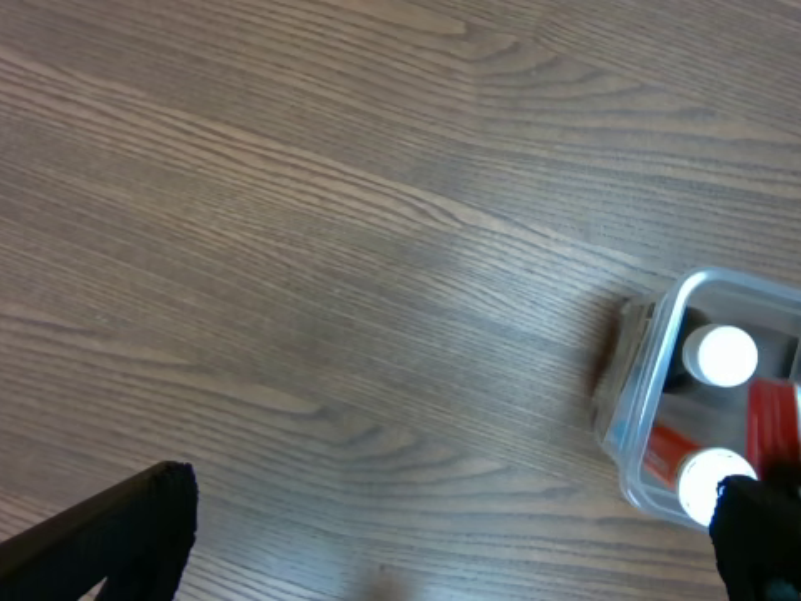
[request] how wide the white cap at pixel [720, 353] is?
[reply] 3.6 centimeters
